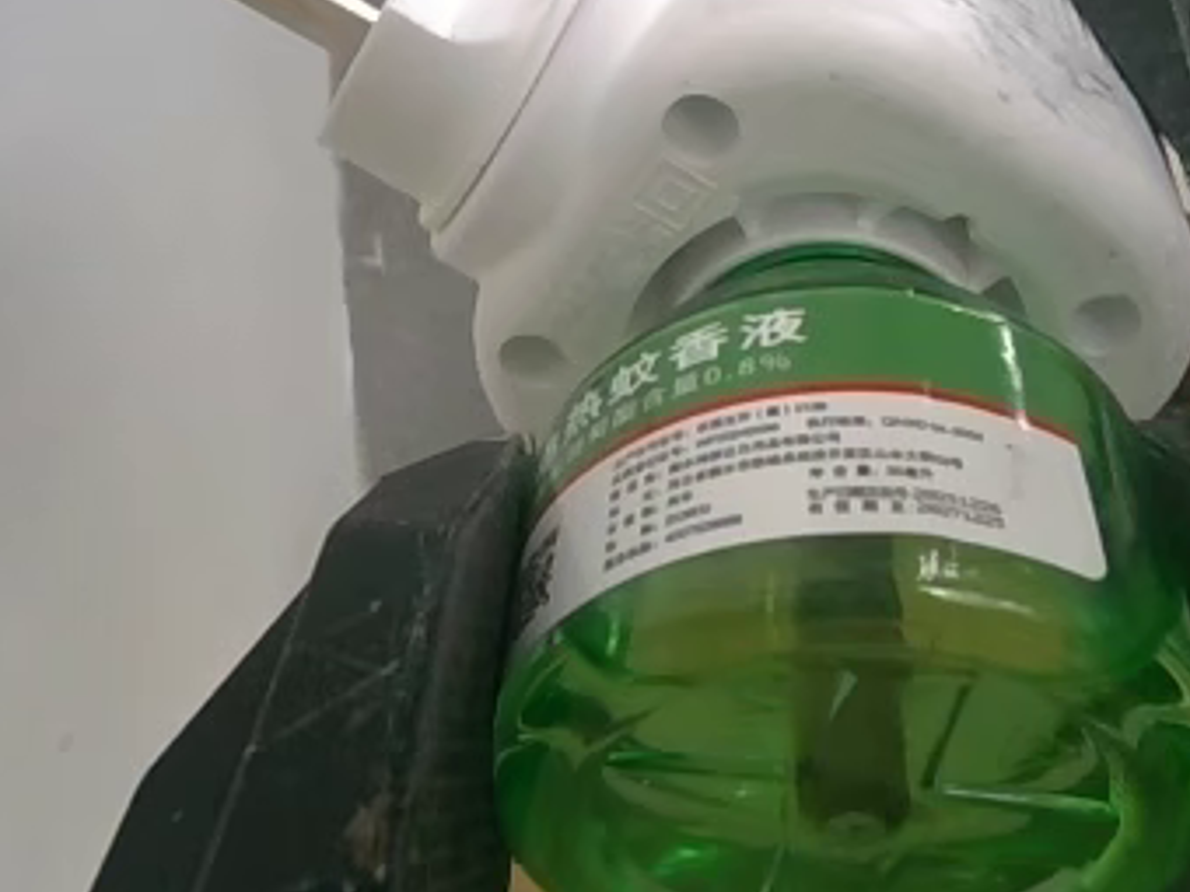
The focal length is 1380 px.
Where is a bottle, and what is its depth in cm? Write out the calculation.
Location: (964, 729)
Edge pixels: (519, 617), (1188, 617)
Span in the image = 1188 − 519 = 669 px
Physical span ≈ 3.7 cm
Distance from the camera = focal length × physical span ÷ span in the image = 1380 × 3.7 ÷ 669 = 7.6 cm
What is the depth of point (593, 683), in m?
0.072
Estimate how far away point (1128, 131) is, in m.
0.110
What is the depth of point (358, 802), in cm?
6.0
